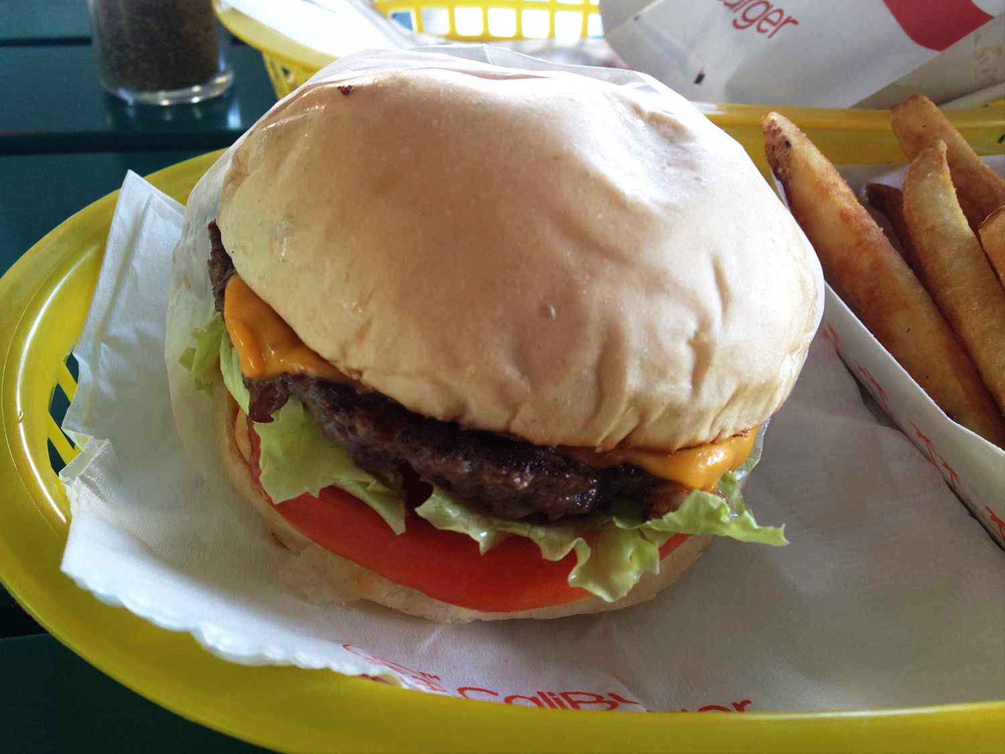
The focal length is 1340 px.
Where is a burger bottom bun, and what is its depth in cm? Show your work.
Position in the image: (390, 593)
Edge pixels: (233, 484), (651, 597)
Span in pixels = sqrt((651 - 233)^2 + (597 - 484)^2) = 433 px
Real span ≈ 8.1 cm
Distance = focal length * real span / span in pixels = 1340 * 8.1 / 433 = 25.1 cm
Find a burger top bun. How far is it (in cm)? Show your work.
Position in the image: (528, 253)
Edge pixels: (226, 177), (813, 326)
Span in pixels = sqrt((813 - 226)^2 + (326 - 177)^2) = 606 px
Real span ≈ 10.0 cm
Distance = focal length * real span / span in pixels = 1340 * 10.0 / 606 = 22.1 cm
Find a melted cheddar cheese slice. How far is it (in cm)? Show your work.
Position in the image: (291, 355)
Edge pixels: (227, 327), (733, 468)
Span in pixels = sqrt((733 - 227)^2 + (468 - 327)^2) = 525 px
Real span ≈ 9.0 cm
Distance = focal length * real span / span in pixels = 1340 * 9.0 / 525 = 23.0 cm
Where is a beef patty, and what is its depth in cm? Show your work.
Position in the image: (438, 442)
Edge pixels: (218, 309), (640, 496)
Span in pixels = sqrt((640 - 218)^2 + (496 - 309)^2) = 462 px
Real span ≈ 7.7 cm
Distance = focal length * real span / span in pixels = 1340 * 7.7 / 462 = 22.3 cm
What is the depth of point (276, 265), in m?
0.226
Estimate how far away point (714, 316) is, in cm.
22.3
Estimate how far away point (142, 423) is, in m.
0.272
